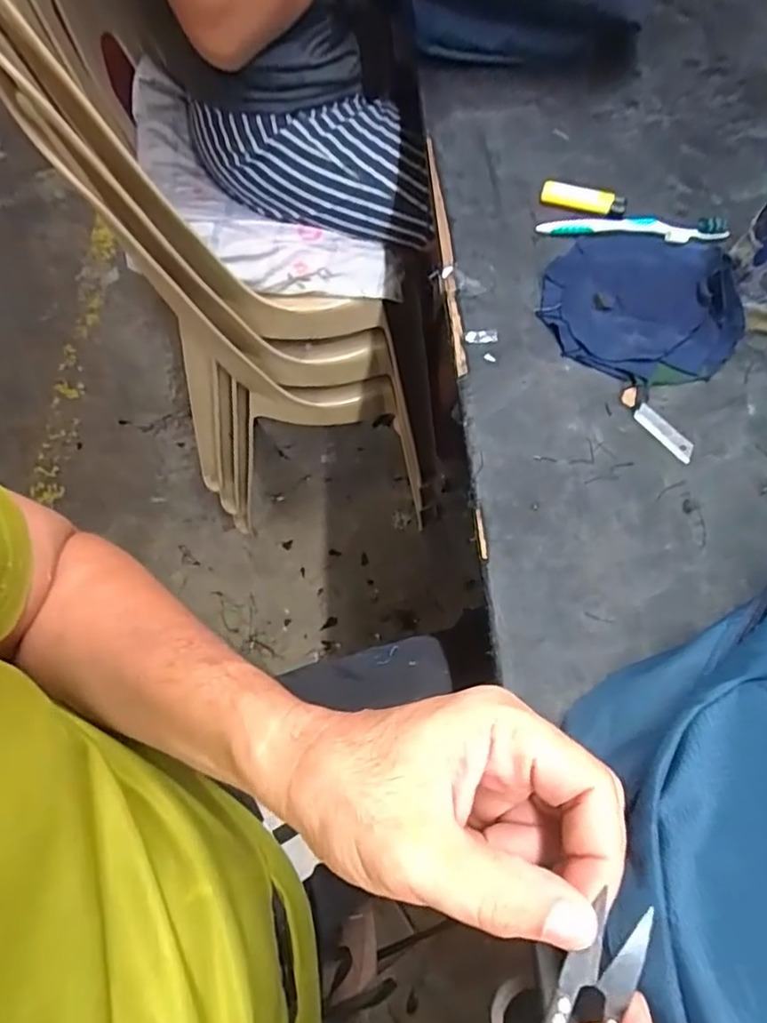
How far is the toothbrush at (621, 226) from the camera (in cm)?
57.8
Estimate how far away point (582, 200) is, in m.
0.59
